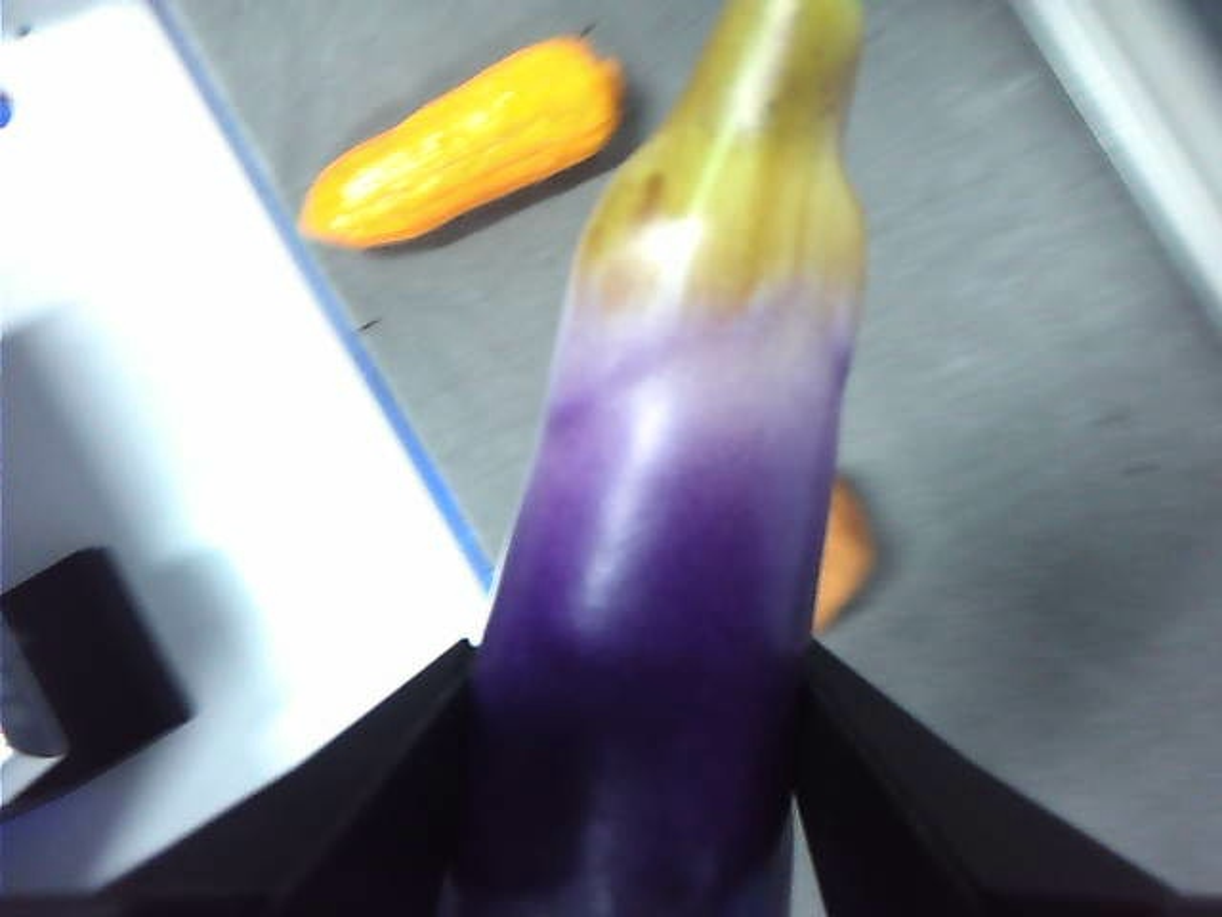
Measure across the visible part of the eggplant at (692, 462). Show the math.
True span ~ 3.5 cm
Opposite edges: (539, 444), (831, 479)
Apparent span = sqrt((831 - 539)**2 + (479 - 444)**2) = 294 px
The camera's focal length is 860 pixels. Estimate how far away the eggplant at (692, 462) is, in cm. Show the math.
Depth = focal length * true span / apparent span = 860 * 3.5 / 294 = 10.2 cm
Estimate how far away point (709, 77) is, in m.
0.108
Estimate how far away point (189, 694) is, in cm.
36.1
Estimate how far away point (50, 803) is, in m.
0.357
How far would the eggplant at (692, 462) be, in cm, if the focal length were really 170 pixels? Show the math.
Depth = focal length * true span / apparent span = 170 * 3.5 / 294 = 2.0 cm
